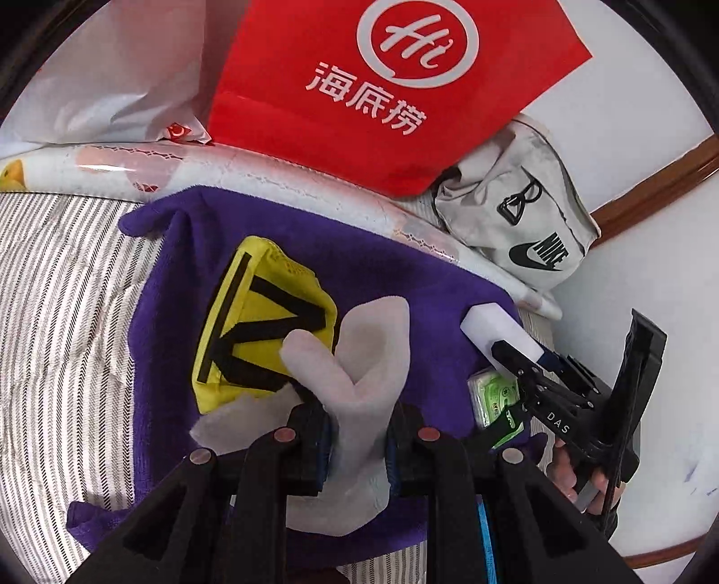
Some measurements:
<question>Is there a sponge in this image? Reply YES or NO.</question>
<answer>YES</answer>
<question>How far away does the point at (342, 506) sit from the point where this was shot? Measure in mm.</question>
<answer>Approximately 97 mm.</answer>
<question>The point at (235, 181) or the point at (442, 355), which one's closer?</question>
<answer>Pretty sure it's the point at (235, 181).</answer>
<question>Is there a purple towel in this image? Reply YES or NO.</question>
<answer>YES</answer>
